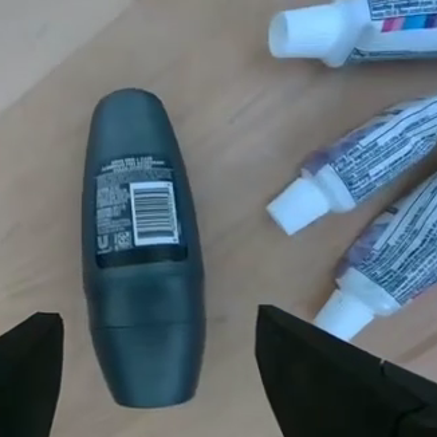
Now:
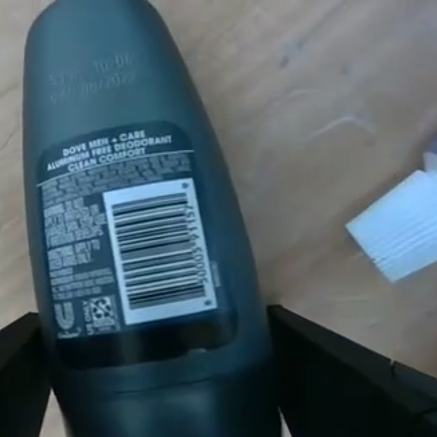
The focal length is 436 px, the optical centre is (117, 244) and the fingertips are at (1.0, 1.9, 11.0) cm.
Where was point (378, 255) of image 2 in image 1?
[281, 221]
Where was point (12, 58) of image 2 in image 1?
[83, 115]
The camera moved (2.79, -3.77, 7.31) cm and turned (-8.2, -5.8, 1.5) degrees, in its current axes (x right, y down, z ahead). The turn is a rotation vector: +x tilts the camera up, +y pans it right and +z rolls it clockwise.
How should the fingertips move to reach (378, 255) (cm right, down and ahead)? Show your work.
Same point in image 1: (281, 221)
Lens distortion: small
Corrected for the turn = (281, 221) rotated by (8.2, 5.8, -1.5) degrees = (336, 150)
Shift in y = 150 − 255 = -105 px
Pixels from centre = 150 − 244 = -94 px
Depth = (focal length × move down − pixels from centre × move ahead) ÷ shift = (436 × (-3.77) − (-94) × 7.31) ÷ (-105) = (-1643.72 − (-687.14)) ÷ (-105) = -956.58 ÷ (-105) = 9.1 cm
Right of the camera = (x − centre x) × depth ÷ focal length = (378 − 117) × 9.1 ÷ 436 = 5.4 cm
Down from the camera = (y − centre y) × depth ÷ focal length = (255 − 244) × 9.1 ÷ 436 = 0.2 cm
Offset = (right, down, depth) − fingertips = (5.4, 0.2, 9.1) − (1.0, 1.9, 11.0) = (4.4, -1.7, -1.9) cm
Is that point where the fingertips would close? no
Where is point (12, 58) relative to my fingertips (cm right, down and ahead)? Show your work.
Same point in image 1: (83, 115)
Lens distortion: small
Corrected for the turn = (83, 115) rotated by (8.2, 5.8, -1.5) degrees = (122, 45)
Shift in x = 122 − 12 = 110 px
Pixels from centre = 122 − 117 = 5 px
Depth = (focal length × move right − pixels from centre × move ahead) ÷ shift = (436 × 2.79 − 5 × 7.31) ÷ 110 = (1216.44 − 36.55) ÷ 110 = 1179.89 ÷ 110 = 10.7 cm
Right of the camera = (x − centre x) × depth ÷ focal length = (12 − 117) × 10.7 ÷ 436 = -2.6 cm
Down from the camera = (y − centre y) × depth ÷ focal length = (58 − 244) × 10.7 ÷ 436 = -4.6 cm
Offset = (right, down, depth) − fingertips = (-2.6, -4.6, 10.7) − (1.0, 1.9, 11.0) = (-3.6, -6.5, -0.3) cm
Is that point where the fingertips would close? no
